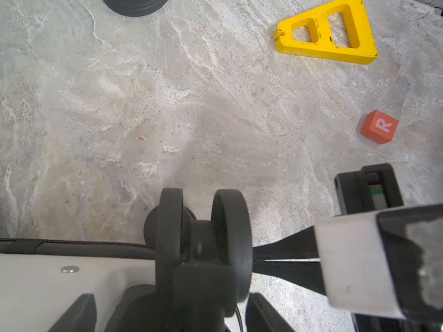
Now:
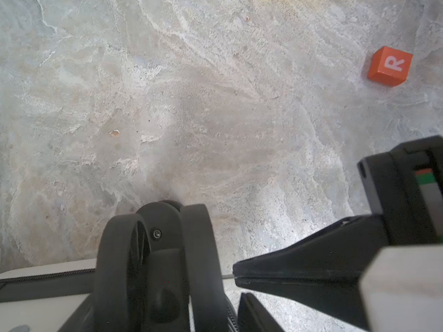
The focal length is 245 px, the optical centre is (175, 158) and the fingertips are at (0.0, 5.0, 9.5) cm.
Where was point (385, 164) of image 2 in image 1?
[350, 178]
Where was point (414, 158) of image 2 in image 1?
[369, 176]
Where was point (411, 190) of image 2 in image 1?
[366, 198]
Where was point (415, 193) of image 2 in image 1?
[369, 200]
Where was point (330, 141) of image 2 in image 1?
[325, 179]
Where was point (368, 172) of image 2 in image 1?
[339, 183]
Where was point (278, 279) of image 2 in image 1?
[278, 261]
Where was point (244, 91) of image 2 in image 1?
[258, 124]
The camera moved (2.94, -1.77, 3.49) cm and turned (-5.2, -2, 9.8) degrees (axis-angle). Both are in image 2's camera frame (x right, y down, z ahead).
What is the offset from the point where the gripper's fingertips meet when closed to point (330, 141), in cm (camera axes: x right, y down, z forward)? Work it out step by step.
Match in image 1: (325, 179)
Lens distortion: small, but non-square pixels can throw off triangulation
Depth ≈ 26.4 cm
Right of the camera ≈ 16.9 cm
Down from the camera ≈ -1.8 cm
Offset = (right, down, depth) - fingertips = (16.9, -1.8, 26.4) - (0.0, 5.0, 9.5) = (16.9, -6.8, 16.9) cm
Would the fingertips close on that exact spot? no
